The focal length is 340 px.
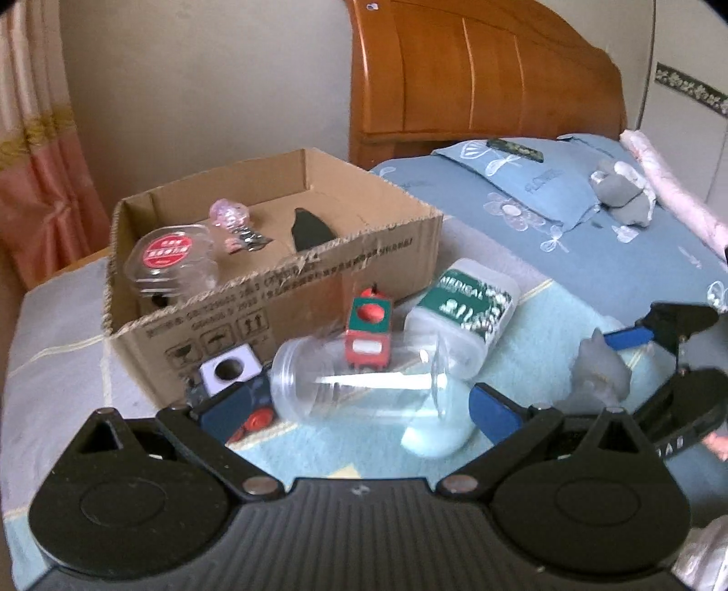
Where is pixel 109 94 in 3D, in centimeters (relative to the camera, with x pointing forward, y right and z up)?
(53.3, -61.9, 52.1)

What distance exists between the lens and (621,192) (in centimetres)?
64.7

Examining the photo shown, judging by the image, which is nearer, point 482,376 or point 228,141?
point 482,376

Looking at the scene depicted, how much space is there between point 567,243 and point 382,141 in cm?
51.5

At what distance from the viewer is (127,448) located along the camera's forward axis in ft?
0.202

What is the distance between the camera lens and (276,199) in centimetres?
42.2

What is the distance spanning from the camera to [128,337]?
0.152m

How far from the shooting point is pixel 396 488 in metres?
0.059

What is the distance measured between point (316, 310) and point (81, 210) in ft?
2.100

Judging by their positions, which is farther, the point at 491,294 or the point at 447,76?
the point at 447,76

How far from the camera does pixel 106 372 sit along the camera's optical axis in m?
0.215

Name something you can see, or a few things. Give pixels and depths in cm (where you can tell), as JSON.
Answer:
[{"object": "cardboard box", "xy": [273, 291], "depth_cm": 19.9}, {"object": "clear plastic jar", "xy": [360, 380]}, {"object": "pink trinket", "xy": [230, 214], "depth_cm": 33.1}, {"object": "red toy truck", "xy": [369, 330], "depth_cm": 20.2}, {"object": "clear lidded jar", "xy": [171, 262]}, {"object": "grey plush", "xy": [624, 191], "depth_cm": 64.0}]

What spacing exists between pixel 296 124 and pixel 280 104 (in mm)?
80

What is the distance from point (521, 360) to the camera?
0.247 metres

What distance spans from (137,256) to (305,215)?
171 millimetres

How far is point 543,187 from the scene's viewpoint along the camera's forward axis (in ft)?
2.212

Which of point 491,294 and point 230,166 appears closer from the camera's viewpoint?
point 491,294

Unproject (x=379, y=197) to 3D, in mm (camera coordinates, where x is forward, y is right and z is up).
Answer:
(315, 18, 105)
